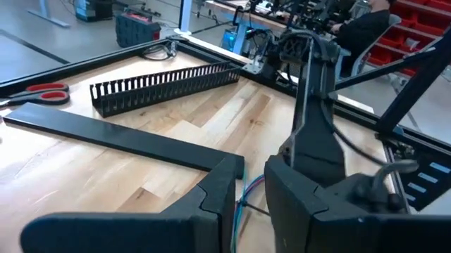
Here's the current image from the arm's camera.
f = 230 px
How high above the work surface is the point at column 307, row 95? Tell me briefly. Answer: It's 17.2 centimeters up.
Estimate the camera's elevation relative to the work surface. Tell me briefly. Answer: It's 28.6 centimeters up.
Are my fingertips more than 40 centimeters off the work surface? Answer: no
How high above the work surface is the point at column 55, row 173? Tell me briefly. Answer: Its height is 0.0 centimeters.
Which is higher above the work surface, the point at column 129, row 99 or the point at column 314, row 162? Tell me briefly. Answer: The point at column 314, row 162 is higher.
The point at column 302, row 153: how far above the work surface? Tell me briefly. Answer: Its height is 13.6 centimeters.
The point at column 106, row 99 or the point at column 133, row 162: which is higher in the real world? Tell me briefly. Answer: It's the point at column 106, row 99.
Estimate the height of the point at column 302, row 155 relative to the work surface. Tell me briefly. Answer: Its height is 13.5 centimeters.
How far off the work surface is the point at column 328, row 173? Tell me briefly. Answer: Its height is 13.0 centimeters.
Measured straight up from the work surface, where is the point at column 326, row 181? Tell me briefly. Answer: Its height is 12.6 centimeters.
